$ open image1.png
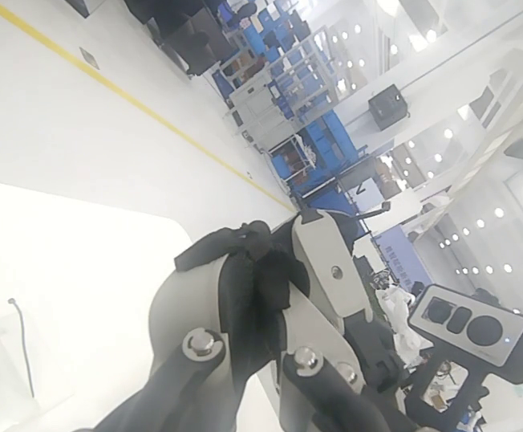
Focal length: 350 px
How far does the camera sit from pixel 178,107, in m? The camera is 3.77m from pixel 178,107.
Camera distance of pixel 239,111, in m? Roughly 5.91m.
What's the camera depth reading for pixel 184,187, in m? Roughly 2.85m.
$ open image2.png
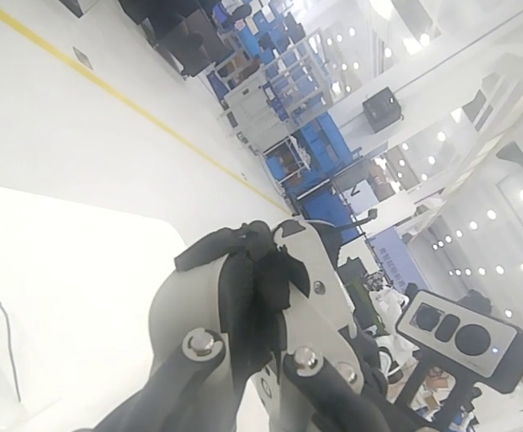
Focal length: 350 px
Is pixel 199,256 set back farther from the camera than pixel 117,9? No
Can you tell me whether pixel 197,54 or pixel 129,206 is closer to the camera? Closer: pixel 129,206
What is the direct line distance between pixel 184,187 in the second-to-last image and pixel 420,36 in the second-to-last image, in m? Looks like 4.95m.
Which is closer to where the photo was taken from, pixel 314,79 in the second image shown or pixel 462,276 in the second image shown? I'd say pixel 314,79 in the second image shown.
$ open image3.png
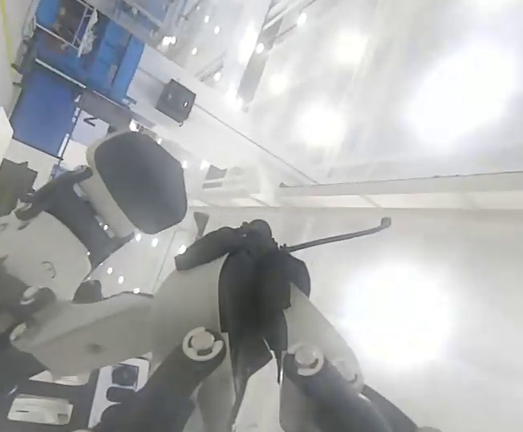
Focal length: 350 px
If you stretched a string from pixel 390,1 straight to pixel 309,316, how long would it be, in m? Estimated: 5.35m.
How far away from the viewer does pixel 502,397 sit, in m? Looks like 2.13m.
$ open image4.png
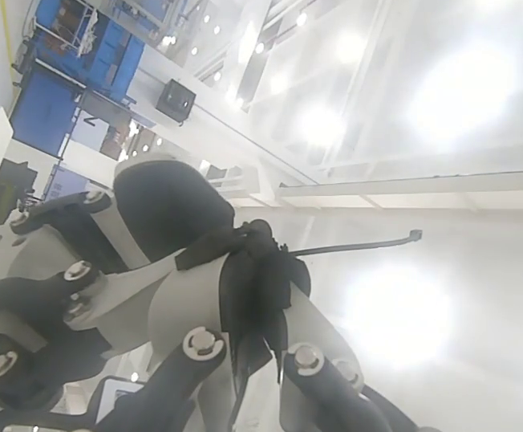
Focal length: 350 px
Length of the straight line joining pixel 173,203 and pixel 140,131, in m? I'd say 7.05m.
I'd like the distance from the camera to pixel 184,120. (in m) Approximately 6.02m.
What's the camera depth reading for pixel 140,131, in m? The camera is 6.71m from pixel 140,131.
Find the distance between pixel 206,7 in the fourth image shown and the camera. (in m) Looks like 6.36m.
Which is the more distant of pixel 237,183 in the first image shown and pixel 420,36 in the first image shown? I think pixel 420,36 in the first image shown.
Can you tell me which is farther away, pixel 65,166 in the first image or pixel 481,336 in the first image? Pixel 65,166 in the first image, by depth.
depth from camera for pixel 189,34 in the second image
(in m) Close to 4.37m.
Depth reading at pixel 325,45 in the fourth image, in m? Depth: 5.72m.
